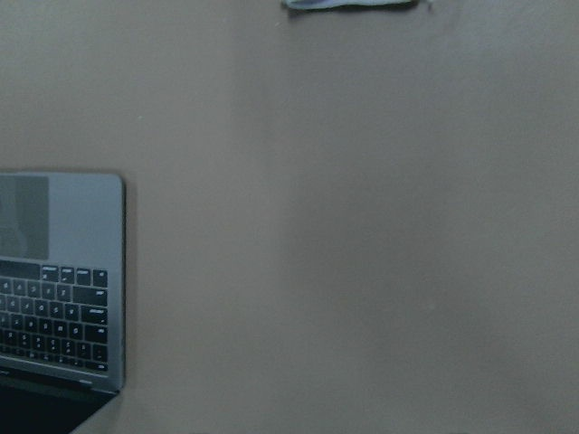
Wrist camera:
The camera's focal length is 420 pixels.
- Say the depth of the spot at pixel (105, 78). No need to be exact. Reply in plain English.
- 40 centimetres from the camera.
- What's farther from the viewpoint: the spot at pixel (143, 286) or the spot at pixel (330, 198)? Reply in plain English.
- The spot at pixel (143, 286), it's more distant.
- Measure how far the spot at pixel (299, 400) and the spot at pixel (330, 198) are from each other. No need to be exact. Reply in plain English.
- approx 18 centimetres
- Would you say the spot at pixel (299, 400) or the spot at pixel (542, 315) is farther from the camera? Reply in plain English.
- The spot at pixel (299, 400) is the more distant one.
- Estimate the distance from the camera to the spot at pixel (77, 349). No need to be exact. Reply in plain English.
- Depth: 41 centimetres.
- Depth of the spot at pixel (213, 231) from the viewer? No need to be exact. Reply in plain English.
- I'd say 38 centimetres.
